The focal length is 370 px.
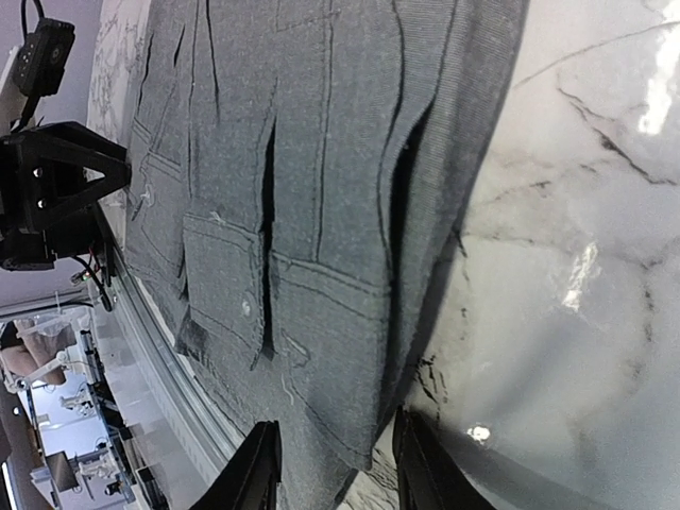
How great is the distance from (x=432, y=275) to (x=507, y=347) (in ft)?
0.080

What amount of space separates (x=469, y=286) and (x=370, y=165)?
0.034m

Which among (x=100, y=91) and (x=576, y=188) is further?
(x=100, y=91)

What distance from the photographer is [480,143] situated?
0.067m

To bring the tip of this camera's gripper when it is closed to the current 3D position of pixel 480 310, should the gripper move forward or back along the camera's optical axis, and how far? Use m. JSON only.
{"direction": "back", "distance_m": 0.017}

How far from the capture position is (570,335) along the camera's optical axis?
0.202ft

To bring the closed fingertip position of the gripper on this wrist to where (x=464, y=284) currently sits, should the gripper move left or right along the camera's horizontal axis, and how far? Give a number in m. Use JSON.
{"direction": "right", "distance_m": 0.029}

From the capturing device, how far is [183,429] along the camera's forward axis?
10.71 inches

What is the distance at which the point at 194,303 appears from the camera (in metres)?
0.154

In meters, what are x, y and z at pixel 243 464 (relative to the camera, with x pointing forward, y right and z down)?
(0.068, -0.019, 0.045)

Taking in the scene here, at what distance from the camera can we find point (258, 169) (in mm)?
109

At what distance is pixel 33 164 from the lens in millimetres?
176

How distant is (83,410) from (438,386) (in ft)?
11.985

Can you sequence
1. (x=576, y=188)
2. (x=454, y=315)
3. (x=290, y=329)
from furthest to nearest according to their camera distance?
(x=290, y=329) > (x=454, y=315) > (x=576, y=188)

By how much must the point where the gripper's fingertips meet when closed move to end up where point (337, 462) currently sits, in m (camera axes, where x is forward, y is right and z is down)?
(0.012, 0.001, 0.017)

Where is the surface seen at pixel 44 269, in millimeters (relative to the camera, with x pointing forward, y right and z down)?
(376, -375, 22)

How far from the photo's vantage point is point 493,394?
0.075 m

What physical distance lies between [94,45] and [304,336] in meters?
0.626

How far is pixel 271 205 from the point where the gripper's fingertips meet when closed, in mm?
71

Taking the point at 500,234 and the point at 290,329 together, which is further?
the point at 290,329

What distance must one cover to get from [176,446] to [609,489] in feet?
1.200

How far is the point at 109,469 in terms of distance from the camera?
2.207 meters

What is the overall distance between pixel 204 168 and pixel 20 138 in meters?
0.155

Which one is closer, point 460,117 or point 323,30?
point 460,117

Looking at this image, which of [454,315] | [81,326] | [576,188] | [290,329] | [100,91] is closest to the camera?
[576,188]

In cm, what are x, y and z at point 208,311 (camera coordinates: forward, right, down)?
(14.7, -5.1, 2.5)

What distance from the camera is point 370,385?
0.080 metres
